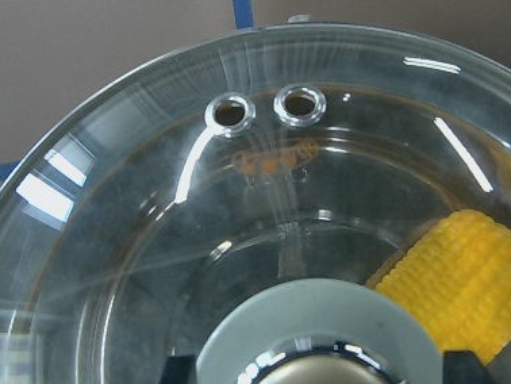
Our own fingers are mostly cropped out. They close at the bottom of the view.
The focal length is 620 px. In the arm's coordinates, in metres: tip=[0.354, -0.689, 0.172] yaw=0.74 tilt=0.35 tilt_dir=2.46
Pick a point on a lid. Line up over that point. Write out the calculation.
Lid: pixel (241, 231)
Spot straight below the gripper: (318, 382)
Error right in the picture ≈ -0.029 m
Error up in the picture ≈ 0.051 m
Picture right, in the arm's axes = (cos(yaw), sin(yaw)) = (cos(0.74), sin(0.74)) = (0.738, 0.674)
Picture up, in the arm's axes = (-sin(yaw), cos(yaw)) = (-0.674, 0.738)
Move = error right × picture right + error up × picture up = -0.029 × (0.738, 0.674) + 0.051 × (-0.674, 0.738) = (-0.056, 0.018) m
Goal = tip + move = (0.354, -0.689) + (-0.056, 0.018) = (0.298, -0.671) m
Length of the move = √((-0.056)² + 0.018²) = 0.059 m
Lined up before moving (within 0.02 m)? 0.059 ≥ 0.02, so no
